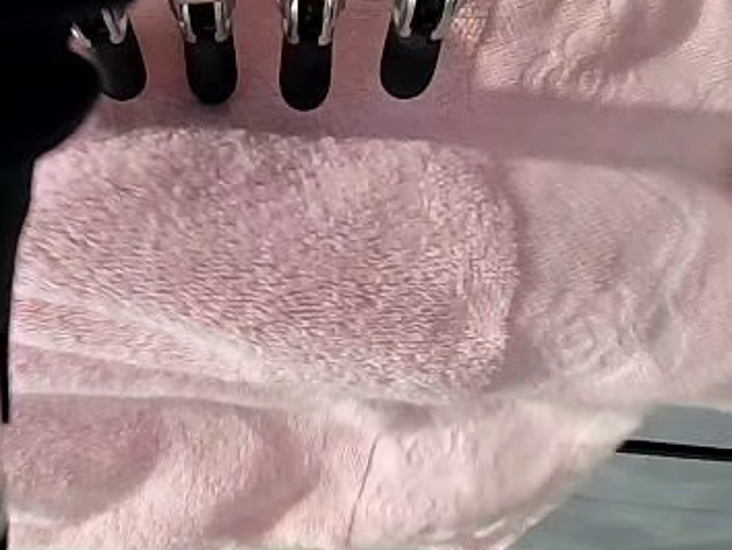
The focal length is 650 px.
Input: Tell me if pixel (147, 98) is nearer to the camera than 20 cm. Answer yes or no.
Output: yes
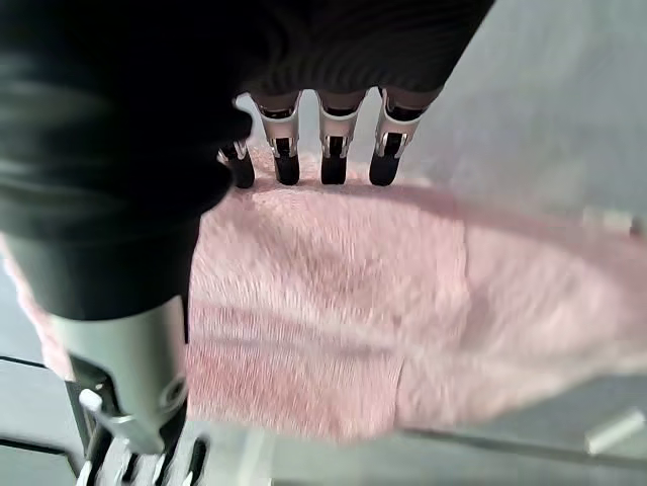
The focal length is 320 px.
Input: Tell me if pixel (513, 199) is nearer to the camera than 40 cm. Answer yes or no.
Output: yes
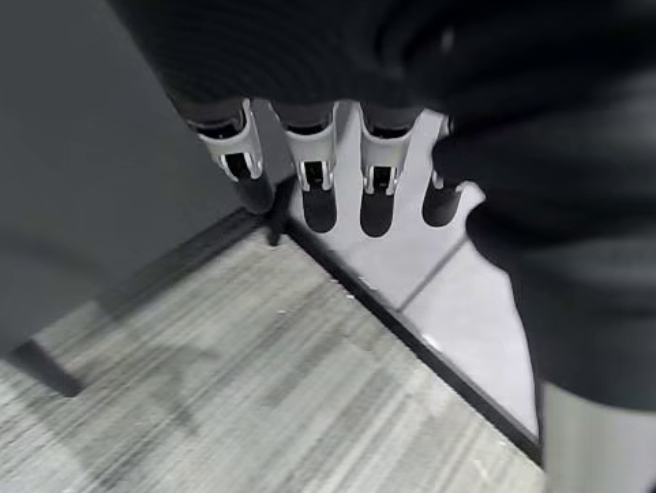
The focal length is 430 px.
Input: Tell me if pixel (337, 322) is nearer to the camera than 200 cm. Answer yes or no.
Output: yes
